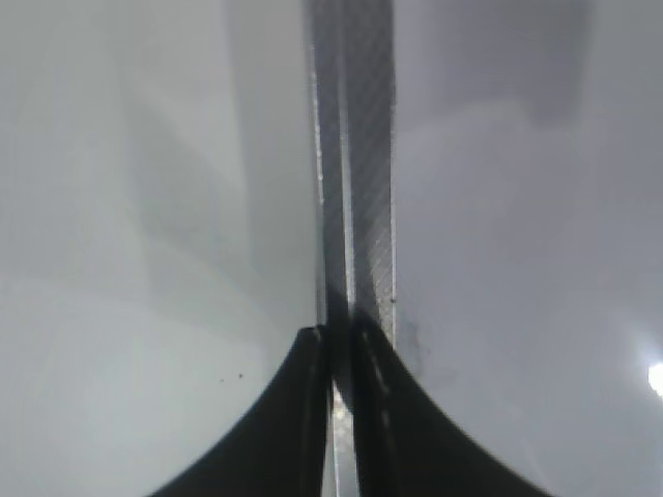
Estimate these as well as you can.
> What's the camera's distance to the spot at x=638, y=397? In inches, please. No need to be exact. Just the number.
5
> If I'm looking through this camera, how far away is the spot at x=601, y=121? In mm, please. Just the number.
105
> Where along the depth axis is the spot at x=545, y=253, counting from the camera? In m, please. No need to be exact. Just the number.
0.11
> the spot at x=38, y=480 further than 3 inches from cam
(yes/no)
Yes
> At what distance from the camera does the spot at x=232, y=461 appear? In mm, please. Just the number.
68
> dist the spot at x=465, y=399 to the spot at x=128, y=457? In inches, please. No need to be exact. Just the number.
4
